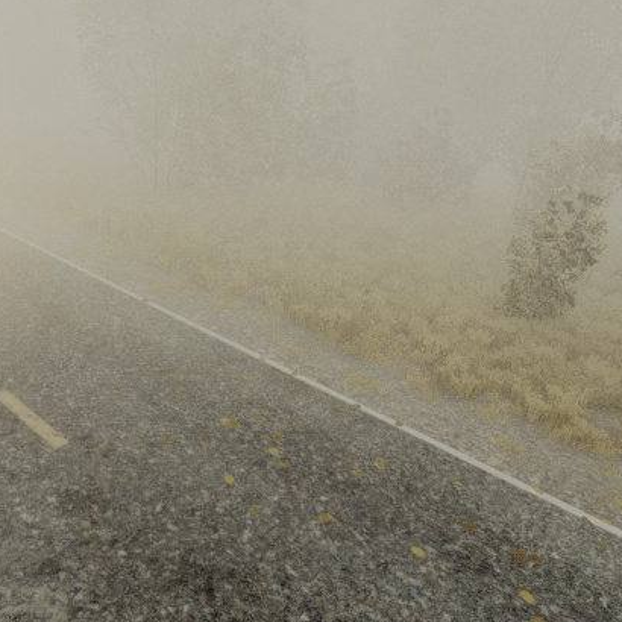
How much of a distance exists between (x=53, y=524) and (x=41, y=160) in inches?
917

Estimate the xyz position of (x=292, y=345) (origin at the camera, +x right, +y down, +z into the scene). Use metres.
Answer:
(-0.38, 0.68, 9.21)

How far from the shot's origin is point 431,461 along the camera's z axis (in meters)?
6.19

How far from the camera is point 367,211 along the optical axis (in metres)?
22.7

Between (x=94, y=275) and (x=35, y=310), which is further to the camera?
(x=94, y=275)

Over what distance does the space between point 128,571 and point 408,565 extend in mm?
2591

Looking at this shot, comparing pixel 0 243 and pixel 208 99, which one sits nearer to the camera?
pixel 0 243

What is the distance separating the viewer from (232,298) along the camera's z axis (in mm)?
10882

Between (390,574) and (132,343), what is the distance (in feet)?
17.8

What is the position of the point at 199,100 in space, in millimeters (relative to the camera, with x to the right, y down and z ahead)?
(-4577, -8429, 20323)

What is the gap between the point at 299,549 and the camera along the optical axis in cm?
445

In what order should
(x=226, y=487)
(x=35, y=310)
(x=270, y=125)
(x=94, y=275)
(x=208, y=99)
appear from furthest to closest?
1. (x=270, y=125)
2. (x=208, y=99)
3. (x=94, y=275)
4. (x=35, y=310)
5. (x=226, y=487)

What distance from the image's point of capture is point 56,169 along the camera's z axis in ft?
75.3

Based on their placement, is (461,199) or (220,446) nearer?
(220,446)

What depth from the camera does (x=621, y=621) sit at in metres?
4.34

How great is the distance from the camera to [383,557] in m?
4.53

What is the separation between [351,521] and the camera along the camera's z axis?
193 inches

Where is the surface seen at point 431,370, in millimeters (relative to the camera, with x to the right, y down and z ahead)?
(2209, 1139, 9054)

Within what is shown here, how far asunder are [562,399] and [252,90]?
1800 cm

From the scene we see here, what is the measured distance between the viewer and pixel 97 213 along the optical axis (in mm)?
14774

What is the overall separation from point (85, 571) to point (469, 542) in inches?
147

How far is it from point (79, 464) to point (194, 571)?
6.22 ft

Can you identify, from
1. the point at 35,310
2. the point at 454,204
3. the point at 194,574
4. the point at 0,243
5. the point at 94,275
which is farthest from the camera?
the point at 454,204
